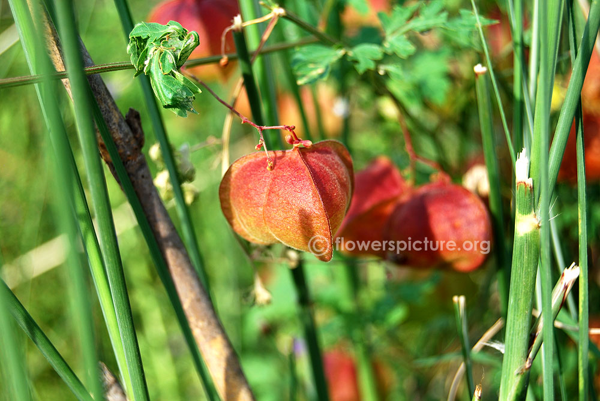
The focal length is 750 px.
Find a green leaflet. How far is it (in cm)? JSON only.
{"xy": [165, 62], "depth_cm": 15.1}
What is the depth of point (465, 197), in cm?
21.0
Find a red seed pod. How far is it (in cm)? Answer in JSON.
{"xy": [290, 196], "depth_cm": 16.2}
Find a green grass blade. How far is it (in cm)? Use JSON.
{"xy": [493, 185], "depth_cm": 19.8}
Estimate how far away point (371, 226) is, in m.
0.223
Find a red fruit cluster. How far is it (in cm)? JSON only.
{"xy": [417, 220], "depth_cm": 20.9}
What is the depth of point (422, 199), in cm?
21.2
